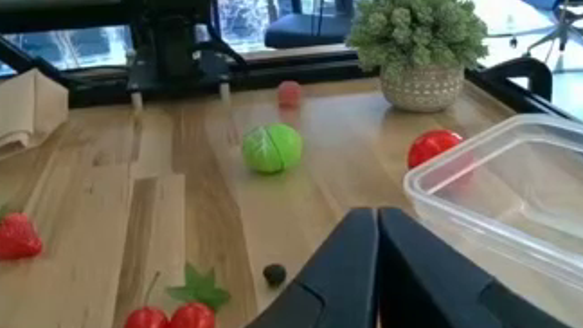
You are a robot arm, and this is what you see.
Horizontal side of the fingertips where the tiny dark berry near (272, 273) appears: left
To reach the tiny dark berry, the strawberry near (9, 235) would have to move horizontally in the image, toward the right.
direction to move the small red fruit near (193, 319) to reach the strawberry near (9, 235), left or right: left
Considering only the image's vertical axis, the way the strawberry near (9, 235) lies from the small red fruit near (193, 319) is up.
